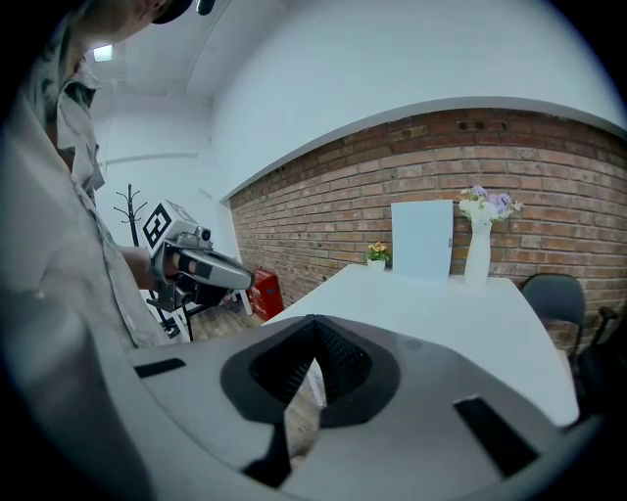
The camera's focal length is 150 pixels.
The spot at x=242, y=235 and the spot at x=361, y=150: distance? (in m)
1.708
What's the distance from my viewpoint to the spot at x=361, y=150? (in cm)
67.5
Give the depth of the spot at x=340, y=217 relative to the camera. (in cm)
85.2
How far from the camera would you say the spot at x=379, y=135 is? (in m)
0.593
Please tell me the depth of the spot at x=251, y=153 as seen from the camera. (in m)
1.060
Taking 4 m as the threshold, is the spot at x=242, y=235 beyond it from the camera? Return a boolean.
False
